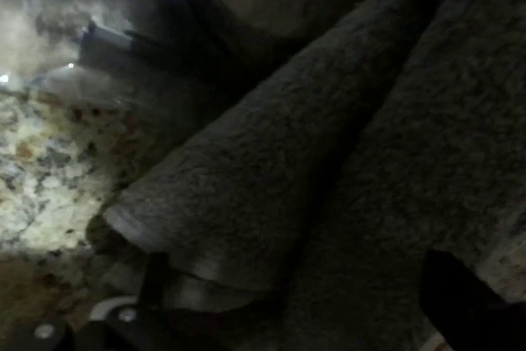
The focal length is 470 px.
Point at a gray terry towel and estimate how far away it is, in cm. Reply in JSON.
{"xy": [498, 105], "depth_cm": 13.3}
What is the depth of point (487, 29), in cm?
13.0
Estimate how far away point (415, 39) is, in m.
0.146
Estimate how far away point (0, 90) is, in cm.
16.2
